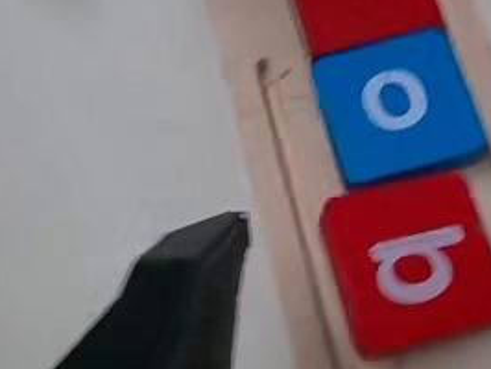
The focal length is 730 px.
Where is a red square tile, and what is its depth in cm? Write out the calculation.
Location: (416, 268)
Edges: (393, 184), (437, 338)
Span in pixels = √((437 − 393)² + (338 − 184)²) = 160 px
Actual span ≈ 3.3 cm
Distance = focal length × actual span ÷ span in pixels = 730 × 3.3 ÷ 160 = 15.1 cm
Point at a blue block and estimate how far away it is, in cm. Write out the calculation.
Location: (395, 98)
Edges: (327, 129), (467, 89)
Span in pixels = √((467 − 327)² + (129 − 89)²) = 146 px
Actual span ≈ 3.3 cm
Distance = focal length × actual span ÷ span in pixels = 730 × 3.3 ÷ 146 = 16.5 cm
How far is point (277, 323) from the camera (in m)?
0.155
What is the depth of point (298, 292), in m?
0.155
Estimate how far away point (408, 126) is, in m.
0.160
